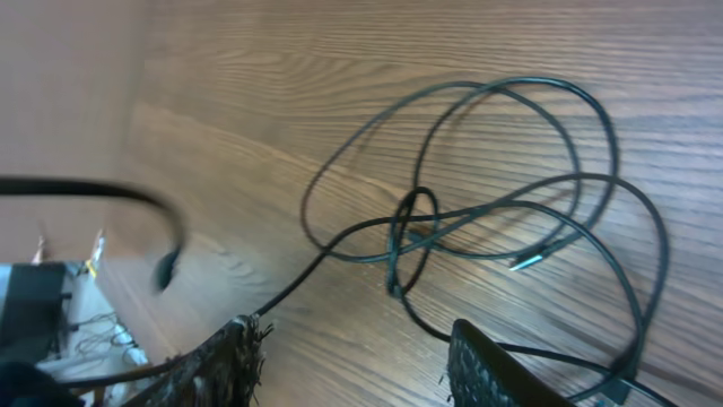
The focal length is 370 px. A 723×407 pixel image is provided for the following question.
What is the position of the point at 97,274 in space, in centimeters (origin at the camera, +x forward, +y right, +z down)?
(83.2, -59.7, 16.7)

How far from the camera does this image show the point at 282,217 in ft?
1.518

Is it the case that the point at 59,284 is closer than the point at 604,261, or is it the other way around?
the point at 604,261

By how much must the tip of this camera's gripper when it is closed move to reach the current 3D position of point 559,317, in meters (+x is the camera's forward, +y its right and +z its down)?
(0.174, 0.149, 0.051)

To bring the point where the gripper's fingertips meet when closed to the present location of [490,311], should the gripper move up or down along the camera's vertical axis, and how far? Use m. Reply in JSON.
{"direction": "down", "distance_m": 0.055}

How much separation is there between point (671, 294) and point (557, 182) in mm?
100

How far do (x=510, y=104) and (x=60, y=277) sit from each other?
434.9 centimetres

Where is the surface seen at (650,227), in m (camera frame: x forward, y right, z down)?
(0.242, 0.195, 0.018)

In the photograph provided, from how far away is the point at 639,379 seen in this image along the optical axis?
0.238 m

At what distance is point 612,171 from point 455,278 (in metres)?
0.144

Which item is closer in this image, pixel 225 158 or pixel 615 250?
pixel 615 250

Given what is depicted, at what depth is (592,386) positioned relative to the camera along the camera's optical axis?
253 millimetres

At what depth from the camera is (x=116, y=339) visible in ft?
8.308

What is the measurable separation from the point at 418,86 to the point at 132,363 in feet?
9.077

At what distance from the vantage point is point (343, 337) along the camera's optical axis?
0.388 meters

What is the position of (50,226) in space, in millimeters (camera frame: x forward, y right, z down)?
(755, -641, 53)

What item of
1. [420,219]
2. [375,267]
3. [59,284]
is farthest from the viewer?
[59,284]

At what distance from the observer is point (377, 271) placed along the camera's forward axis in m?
0.370

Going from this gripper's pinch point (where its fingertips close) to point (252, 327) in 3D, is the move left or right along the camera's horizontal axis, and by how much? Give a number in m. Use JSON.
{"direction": "left", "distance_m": 0.025}

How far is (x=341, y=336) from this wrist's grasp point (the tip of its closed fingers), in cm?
31.5

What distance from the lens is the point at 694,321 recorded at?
0.225 m

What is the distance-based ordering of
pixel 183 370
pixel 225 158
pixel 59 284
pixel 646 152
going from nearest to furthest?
pixel 183 370 < pixel 646 152 < pixel 225 158 < pixel 59 284

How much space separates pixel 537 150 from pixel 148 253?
67.7 cm

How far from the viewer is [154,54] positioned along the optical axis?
74.7 cm

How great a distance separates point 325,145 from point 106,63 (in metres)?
0.620

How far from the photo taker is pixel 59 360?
2813mm

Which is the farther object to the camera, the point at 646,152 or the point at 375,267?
the point at 375,267
